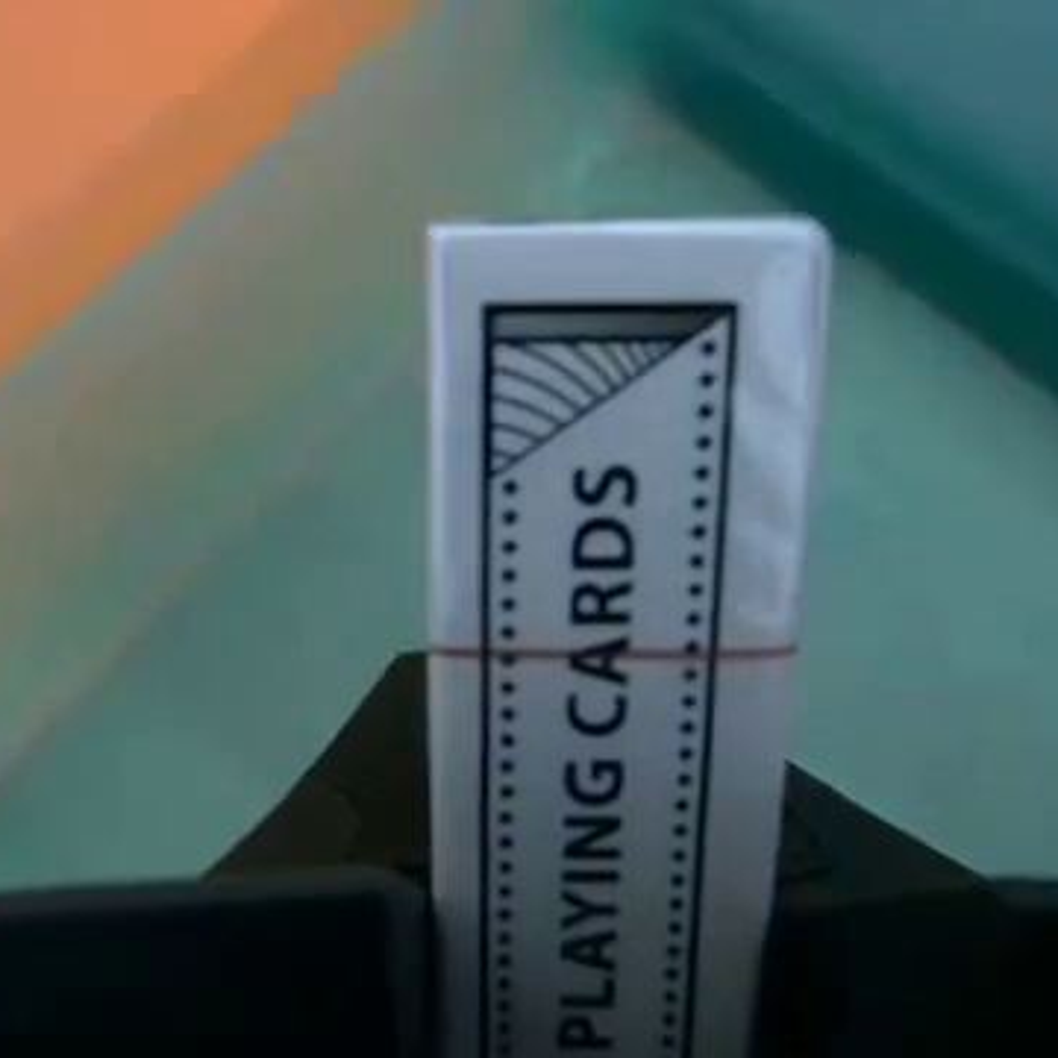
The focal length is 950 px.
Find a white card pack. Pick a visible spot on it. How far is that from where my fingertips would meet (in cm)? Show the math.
Where the fingertips would meet: at (530, 696), depth ≈ 10.9 cm
White card pack: at (624, 333), depth ≈ 5.0 cm
Ahead = object depth − fingertip depth = 5.0 − 10.9 = -5.9 cm
Right of the fingertips ≈ -0.1 cm
Down from the fingertips ≈ -2.9 cm
Straight-line distance = √(ahead² + right² + down²) = √((-5.9)² + (-0.1)² + (-2.9)²) = 6.6 cm
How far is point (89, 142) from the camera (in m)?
0.195
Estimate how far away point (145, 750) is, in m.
0.158
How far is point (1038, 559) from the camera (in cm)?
17.2
